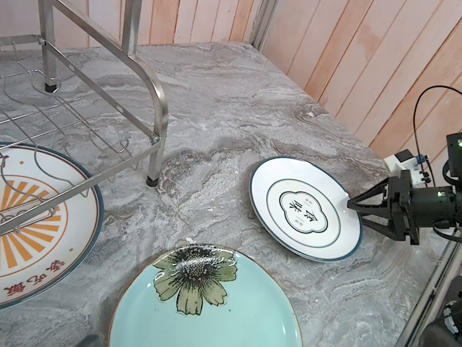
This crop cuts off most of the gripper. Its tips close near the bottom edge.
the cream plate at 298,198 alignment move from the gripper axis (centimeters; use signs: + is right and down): [6, 20]
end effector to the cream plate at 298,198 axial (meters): 0.39
